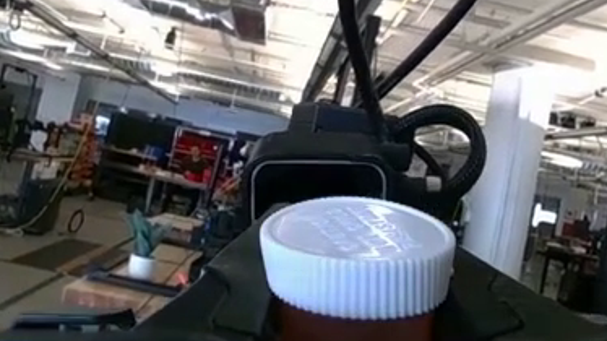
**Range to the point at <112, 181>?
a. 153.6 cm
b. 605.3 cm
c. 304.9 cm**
b

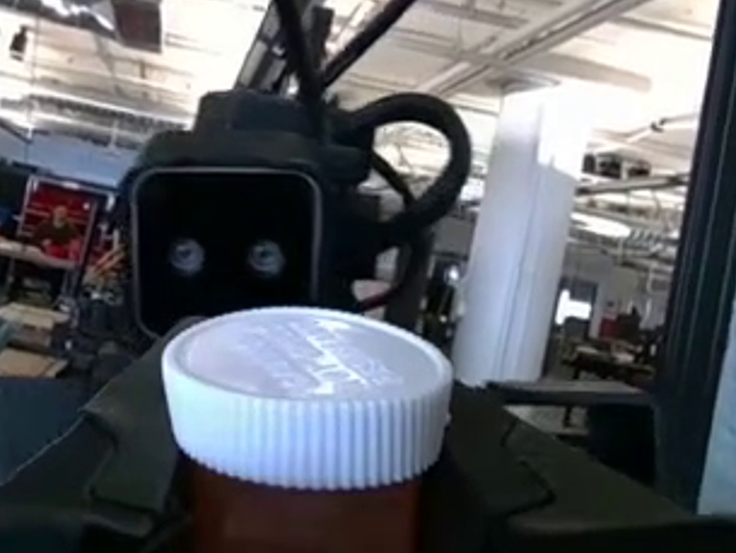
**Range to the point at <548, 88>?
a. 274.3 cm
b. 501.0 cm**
b

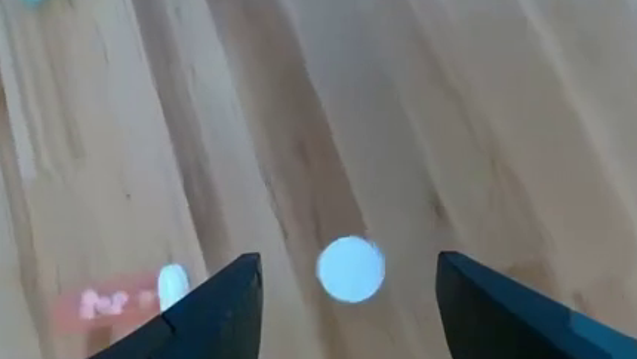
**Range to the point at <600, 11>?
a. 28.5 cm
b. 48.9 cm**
a

